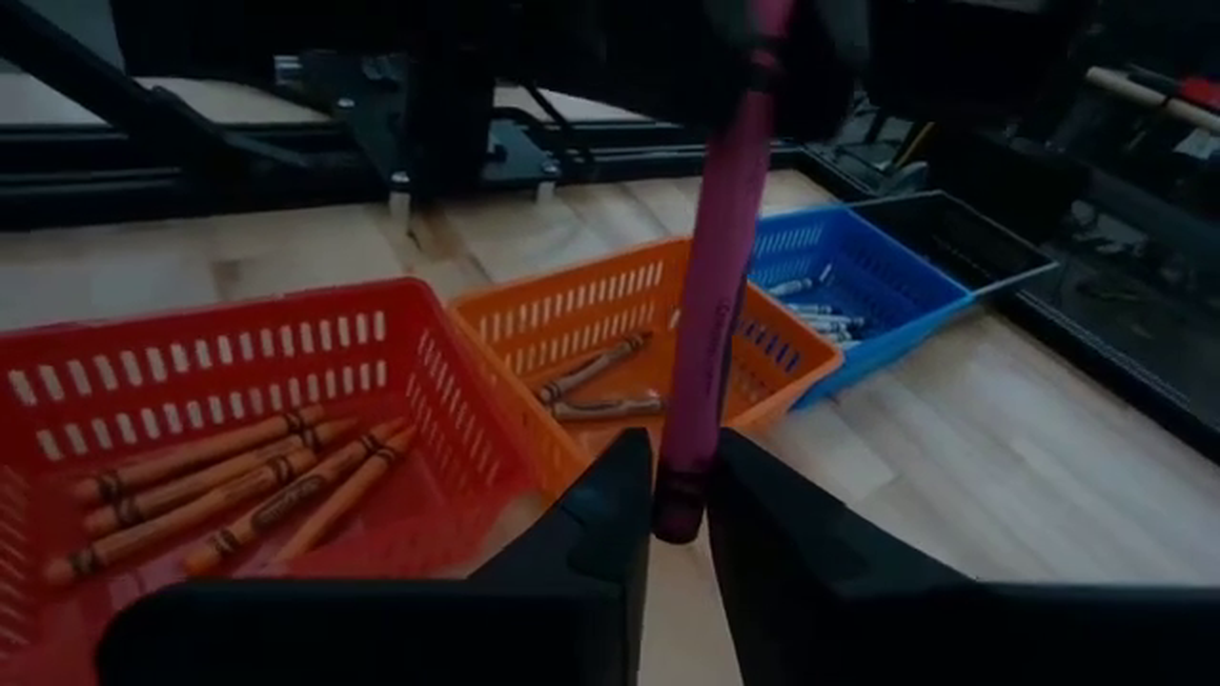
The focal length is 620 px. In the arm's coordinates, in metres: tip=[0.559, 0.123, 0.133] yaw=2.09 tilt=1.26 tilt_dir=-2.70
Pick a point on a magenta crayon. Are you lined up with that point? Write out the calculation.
Magenta crayon: pixel (710, 286)
Where the gripper would land if it went straight down: (677, 450)
Offset right in the image ≈ -0.006 m (measured parallel to the ground, though from here the point appears right of the landing spot)
Offset up in the image ≈ -0.002 m
Image right, in the arm's axes = (cos(yaw), sin(yaw)) = (cos(2.09), sin(2.09)) = (-0.496, 0.868)
Image up, in the arm's axes = (-sin(yaw), cos(yaw)) = (-0.868, -0.496)
Move = offset right · image right + offset up · image up = -0.006 · (-0.496, 0.868) + (-0.002) · (-0.868, -0.496) = (0.005, -0.004) m
Target = tip + move = (0.559, 0.123) + (0.005, -0.004) = (0.564, 0.119) m
Distance to move = √(0.005² + (-0.004)²) = 0.006 m
Lined up (within 0.02 m)? 0.006 < 0.02, so yes
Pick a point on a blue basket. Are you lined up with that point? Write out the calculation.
Blue basket: pixel (858, 269)
Where the gripper would land if it went straight down: (677, 450)
Offset right in the image ≈ 0.187 m
Offset up in the image ≈ 0.295 m
Image right, in the arm's axes = (cos(yaw), sin(yaw)) = (cos(2.09), sin(2.09)) = (-0.496, 0.868)
Image up, in the arm's axes = (-sin(yaw), cos(yaw)) = (-0.868, -0.496)
Move = offset right · image right + offset up · image up = 0.187 · (-0.496, 0.868) + 0.295 · (-0.868, -0.496) = (-0.349, 0.016) m
Target = tip + move = (0.559, 0.123) + (-0.349, 0.016) = (0.210, 0.139) m
Distance to move = √((-0.349)² + 0.016²) = 0.349 m
Lined up (within 0.02 m)? 0.349 ≥ 0.02, so no
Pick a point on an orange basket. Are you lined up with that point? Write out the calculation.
Orange basket: pixel (630, 324)
Where the gripper would land if it went straight down: (677, 450)
Offset right in the image ≈ 0.023 m (measured parallel to the ground, though from here the point appears left of the landing spot)
Offset up in the image ≈ 0.199 m
Image right, in the arm's axes = (cos(yaw), sin(yaw)) = (cos(2.09), sin(2.09)) = (-0.496, 0.868)
Image up, in the arm's axes = (-sin(yaw), cos(yaw)) = (-0.868, -0.496)
Move = offset right · image right + offset up · image up = 0.023 · (-0.496, 0.868) + 0.199 · (-0.868, -0.496) = (-0.184, -0.079) m
Target = tip + move = (0.559, 0.123) + (-0.184, -0.079) = (0.375, 0.044) m
Distance to move = √((-0.184)² + (-0.079)²) = 0.200 m
Lined up (within 0.02 m)? 0.200 ≥ 0.02, so no
